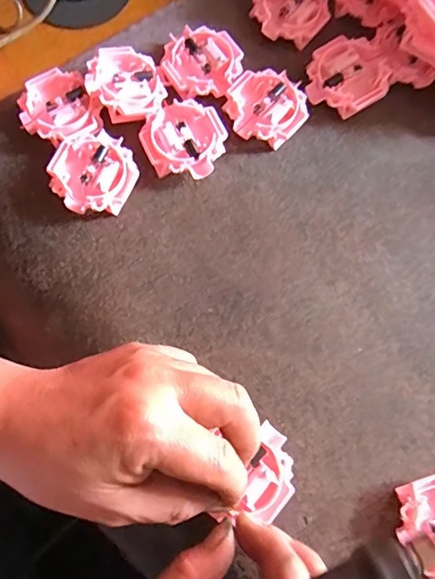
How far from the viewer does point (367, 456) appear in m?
0.28

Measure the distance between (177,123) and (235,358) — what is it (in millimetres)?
155

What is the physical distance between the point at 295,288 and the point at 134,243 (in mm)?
105

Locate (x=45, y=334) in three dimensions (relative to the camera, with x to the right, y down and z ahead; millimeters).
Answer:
(-106, 28, 281)

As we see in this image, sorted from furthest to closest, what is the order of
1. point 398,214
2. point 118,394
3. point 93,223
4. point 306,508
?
point 398,214, point 93,223, point 306,508, point 118,394

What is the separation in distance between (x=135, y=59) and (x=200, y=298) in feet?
0.55

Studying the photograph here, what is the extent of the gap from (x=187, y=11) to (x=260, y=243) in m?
0.19

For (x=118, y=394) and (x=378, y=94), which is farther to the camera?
(x=378, y=94)

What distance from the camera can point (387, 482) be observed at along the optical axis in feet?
0.91

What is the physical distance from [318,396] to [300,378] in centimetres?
1.4

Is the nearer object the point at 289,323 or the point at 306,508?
the point at 306,508

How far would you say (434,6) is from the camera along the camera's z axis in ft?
1.01

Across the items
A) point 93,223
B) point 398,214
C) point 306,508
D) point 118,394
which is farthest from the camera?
point 398,214

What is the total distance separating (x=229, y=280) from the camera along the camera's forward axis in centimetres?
29.7

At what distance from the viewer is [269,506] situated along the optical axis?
0.822ft

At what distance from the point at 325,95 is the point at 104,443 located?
26.8 cm

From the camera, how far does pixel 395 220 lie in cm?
32.2

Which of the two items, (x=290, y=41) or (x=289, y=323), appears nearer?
(x=289, y=323)

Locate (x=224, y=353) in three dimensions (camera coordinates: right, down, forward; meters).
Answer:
(0.003, 0.038, 0.284)

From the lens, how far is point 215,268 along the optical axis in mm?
298

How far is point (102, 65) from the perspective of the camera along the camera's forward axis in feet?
1.01

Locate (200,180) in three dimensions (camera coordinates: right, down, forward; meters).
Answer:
(-0.012, -0.071, 0.311)

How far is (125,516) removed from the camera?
21.0 centimetres
